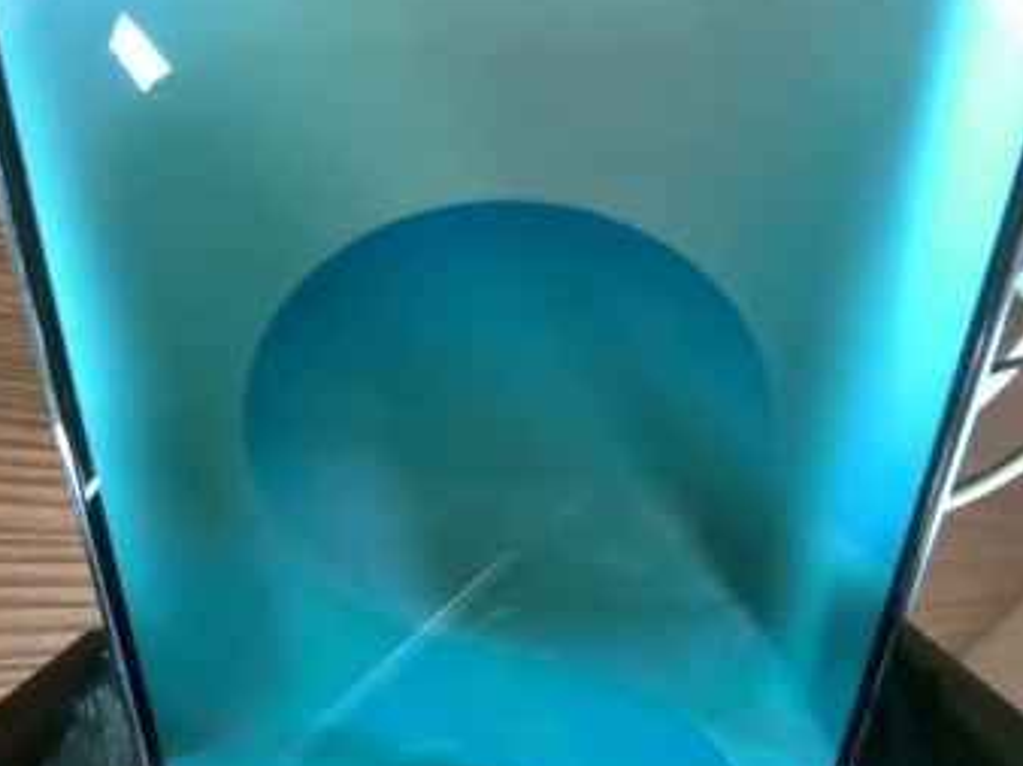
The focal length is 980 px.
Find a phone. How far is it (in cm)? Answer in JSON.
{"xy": [519, 104], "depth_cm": 6.7}
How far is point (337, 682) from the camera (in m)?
0.090
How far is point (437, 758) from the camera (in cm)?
9.4
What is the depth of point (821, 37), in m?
0.064
